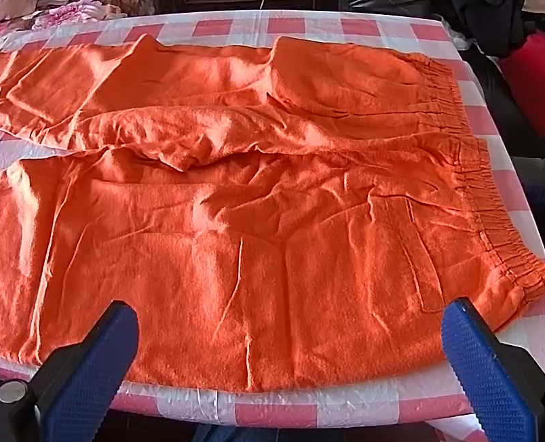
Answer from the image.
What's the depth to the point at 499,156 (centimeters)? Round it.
39
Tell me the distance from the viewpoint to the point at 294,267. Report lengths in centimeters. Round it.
32
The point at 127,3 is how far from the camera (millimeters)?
1010
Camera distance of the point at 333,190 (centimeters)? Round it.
35
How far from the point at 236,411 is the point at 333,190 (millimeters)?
196
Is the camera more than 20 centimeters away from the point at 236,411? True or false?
True
